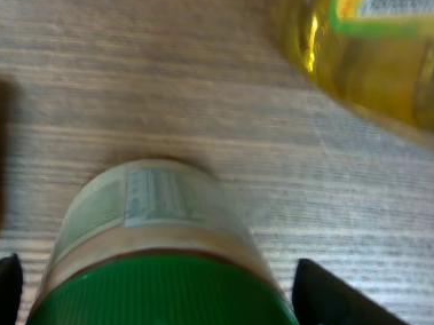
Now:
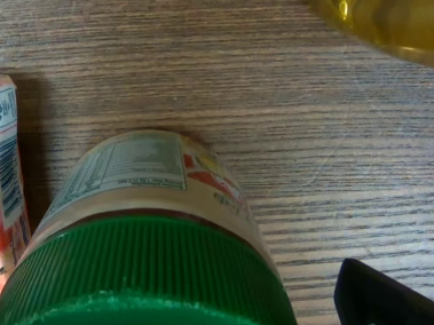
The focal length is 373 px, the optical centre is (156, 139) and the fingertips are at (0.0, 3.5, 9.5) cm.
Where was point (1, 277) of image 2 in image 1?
out of view
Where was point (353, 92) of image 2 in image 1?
[310, 134]
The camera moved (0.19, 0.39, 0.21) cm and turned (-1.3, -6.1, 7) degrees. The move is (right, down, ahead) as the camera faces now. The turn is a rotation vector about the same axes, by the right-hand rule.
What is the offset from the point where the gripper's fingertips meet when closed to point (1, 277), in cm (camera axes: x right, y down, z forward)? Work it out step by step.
Same point in image 1: out of view, so can't triangulate
Estimated depth ≈ 12.3 cm
Right of the camera = (x - centre x) * depth / focal length = (1 - 156) * 12.3 / 373 = -5.1 cm
Down from the camera = (y - centre y) * depth / focal length = (277 - 139) * 12.3 / 373 = 4.6 cm
Offset = (right, down, depth) - fingertips = (-5.1, 4.6, 12.3) - (0.0, 3.5, 9.5) = (-5.1, 1.1, 2.8) cm
Between the fingers? no
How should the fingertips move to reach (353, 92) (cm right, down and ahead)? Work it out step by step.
Same point in image 1: (310, 134)
Lens distortion: small, but the shift is too small to rely on once the turn is undone
Estimated depth ≈ 12.7 cm
Right of the camera = (x - centre x) * depth / focal length = (353 - 156) * 12.7 / 373 = 6.7 cm
Down from the camera = (y - centre y) * depth / focal length = (92 - 139) * 12.7 / 373 = -1.6 cm
Offset = (right, down, depth) - fingertips = (6.7, -1.6, 12.7) - (0.0, 3.5, 9.5) = (6.7, -5.1, 3.2) cm
Between the fingers? no
